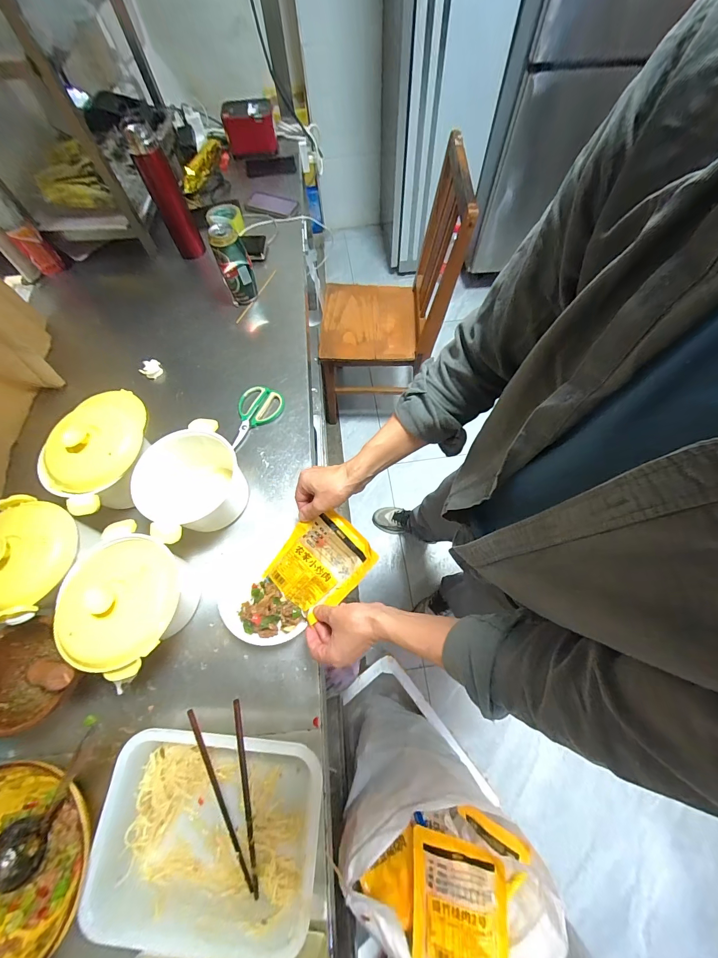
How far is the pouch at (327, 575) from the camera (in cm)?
55.0
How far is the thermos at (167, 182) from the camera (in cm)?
86.8
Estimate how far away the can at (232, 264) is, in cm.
82.6
